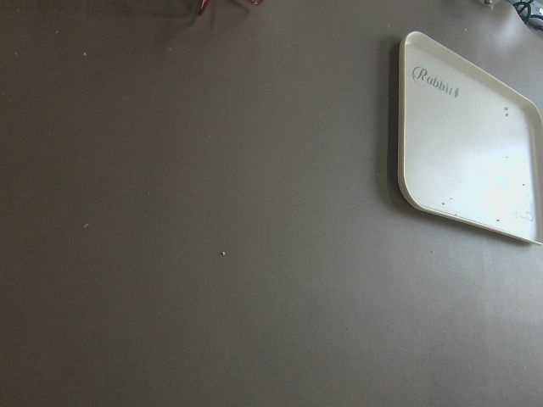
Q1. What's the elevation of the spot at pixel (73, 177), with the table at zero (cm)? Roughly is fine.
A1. 0

